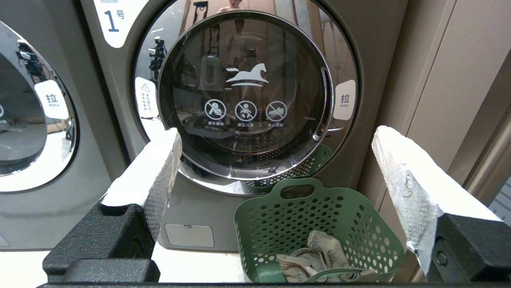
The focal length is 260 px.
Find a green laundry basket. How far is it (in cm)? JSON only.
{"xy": [276, 220], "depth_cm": 80.0}
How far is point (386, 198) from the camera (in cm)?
78.0
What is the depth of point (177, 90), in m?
0.612
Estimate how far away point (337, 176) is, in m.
0.758
